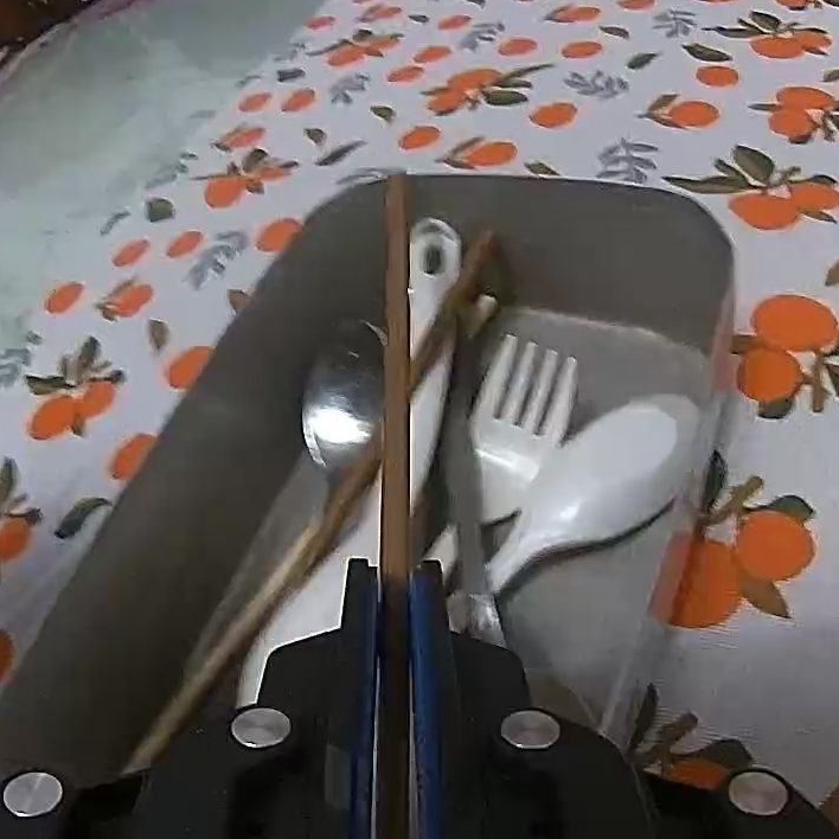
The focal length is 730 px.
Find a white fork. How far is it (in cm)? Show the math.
Location: (525, 405)
Edges: (484, 519), (546, 349)
Size in pixels = √((546 - 484)² + (519 - 349)²) = 181 px
True size ≈ 4.8 cm
Distance from the camera = focal length · true size / size in pixels = 730 · 4.8 / 181 = 19.4 cm
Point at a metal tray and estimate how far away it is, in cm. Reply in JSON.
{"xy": [617, 277], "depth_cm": 20.0}
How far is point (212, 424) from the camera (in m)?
0.19
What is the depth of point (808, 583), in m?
0.15
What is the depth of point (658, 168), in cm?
26.0
